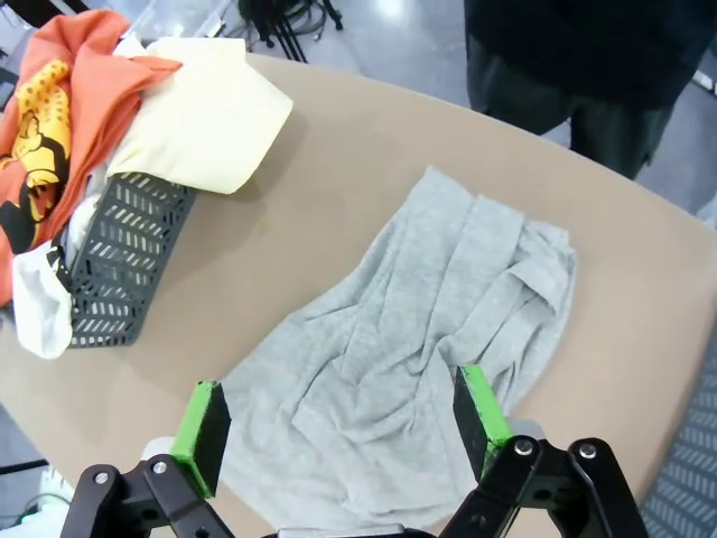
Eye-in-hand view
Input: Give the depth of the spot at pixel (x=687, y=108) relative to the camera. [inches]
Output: 44.3 in
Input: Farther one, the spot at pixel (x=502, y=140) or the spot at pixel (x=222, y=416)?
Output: The spot at pixel (x=502, y=140)
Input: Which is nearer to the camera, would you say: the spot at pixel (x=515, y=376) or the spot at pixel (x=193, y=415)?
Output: The spot at pixel (x=193, y=415)
